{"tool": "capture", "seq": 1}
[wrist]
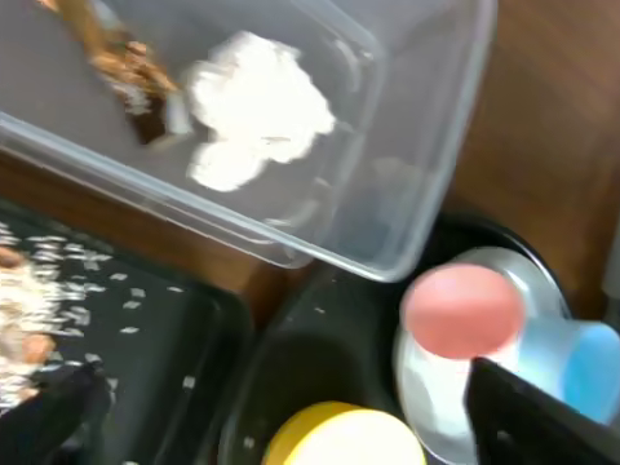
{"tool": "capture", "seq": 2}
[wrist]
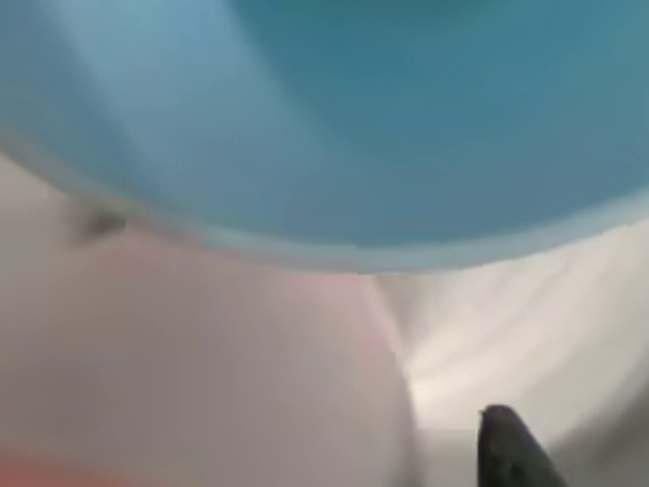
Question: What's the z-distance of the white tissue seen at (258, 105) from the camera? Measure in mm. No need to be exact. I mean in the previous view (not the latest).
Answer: ~247 millimetres.

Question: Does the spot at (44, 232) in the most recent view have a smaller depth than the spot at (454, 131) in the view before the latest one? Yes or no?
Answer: Yes.

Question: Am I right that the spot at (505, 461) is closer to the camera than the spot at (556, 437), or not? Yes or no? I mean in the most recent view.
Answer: Yes.

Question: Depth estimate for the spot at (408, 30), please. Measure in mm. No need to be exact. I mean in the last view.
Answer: ~122 millimetres.

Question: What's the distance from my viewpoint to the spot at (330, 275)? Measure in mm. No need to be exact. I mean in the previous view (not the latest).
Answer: ~318 millimetres.

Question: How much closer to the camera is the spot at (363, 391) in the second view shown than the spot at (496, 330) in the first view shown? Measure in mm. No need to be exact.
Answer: 164 millimetres.

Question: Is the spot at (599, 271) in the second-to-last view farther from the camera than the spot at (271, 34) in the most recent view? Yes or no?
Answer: Yes.

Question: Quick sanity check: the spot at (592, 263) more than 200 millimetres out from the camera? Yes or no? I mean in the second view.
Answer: No.

